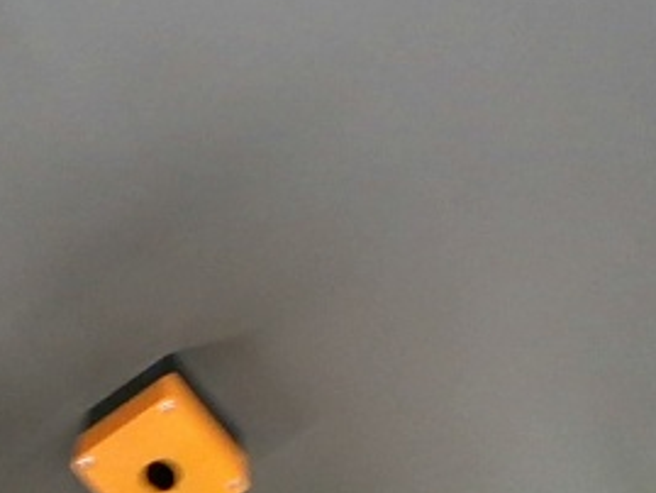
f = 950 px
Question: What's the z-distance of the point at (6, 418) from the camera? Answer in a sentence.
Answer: Judging by eye, the point at (6, 418) is 60.7 cm from the camera.

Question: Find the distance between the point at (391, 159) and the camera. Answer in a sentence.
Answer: The range from the camera to the point at (391, 159) is 58.3 cm.

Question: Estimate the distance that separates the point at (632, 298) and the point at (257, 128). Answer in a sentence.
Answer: Going straight from the point at (632, 298) to the point at (257, 128) covers 27.0 cm.

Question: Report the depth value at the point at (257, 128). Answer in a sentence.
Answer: The point at (257, 128) lies at roughly 56.7 cm from the camera.

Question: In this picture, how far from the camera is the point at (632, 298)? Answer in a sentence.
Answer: The camera sees the point at (632, 298) at a depth of 63.2 cm.

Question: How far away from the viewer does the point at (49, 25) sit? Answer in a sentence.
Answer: Judging by eye, the point at (49, 25) is 53.2 cm from the camera.

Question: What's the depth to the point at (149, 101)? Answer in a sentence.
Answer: Judging by eye, the point at (149, 101) is 55.4 cm from the camera.

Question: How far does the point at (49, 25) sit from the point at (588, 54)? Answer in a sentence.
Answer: The 3D distance between the point at (588, 54) and the point at (49, 25) comes to 32.2 cm.

